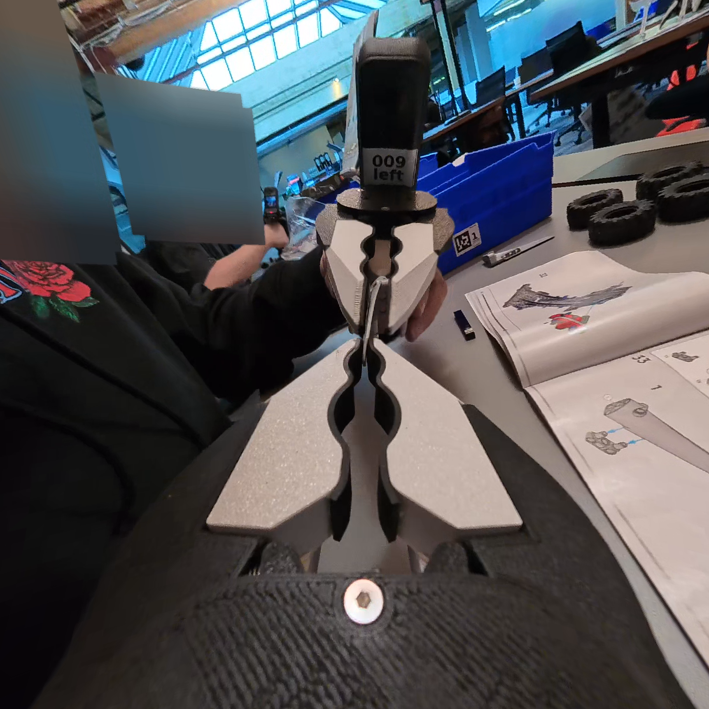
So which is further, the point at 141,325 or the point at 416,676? The point at 141,325
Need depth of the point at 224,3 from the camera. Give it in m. 4.106 metres
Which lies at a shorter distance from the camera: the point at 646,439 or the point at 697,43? The point at 646,439
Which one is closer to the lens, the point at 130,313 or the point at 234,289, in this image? The point at 130,313
